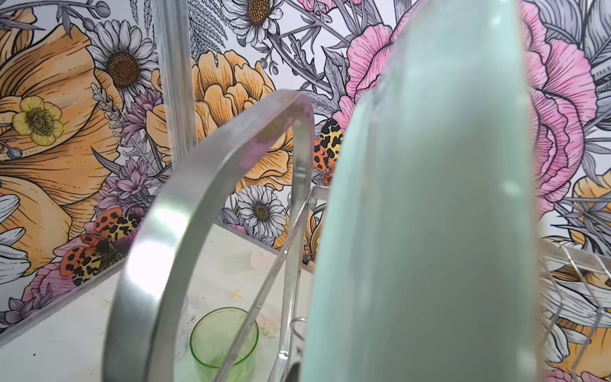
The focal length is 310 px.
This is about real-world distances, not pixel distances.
distance between the spot at (34, 188) and the spot at (564, 218): 758 mm
the spot at (400, 8) depth: 403 mm
3D distance between the spot at (587, 49) and the spot at (243, 206): 618 mm
camera-to-spot at (564, 218) distance: 382 mm
the spot at (7, 170)–the spot at (400, 8) distance: 571 mm
depth of the spot at (7, 170): 461 mm
range to the spot at (34, 188): 495 mm
depth excess of the spot at (561, 359) over the spot at (587, 49): 130 mm
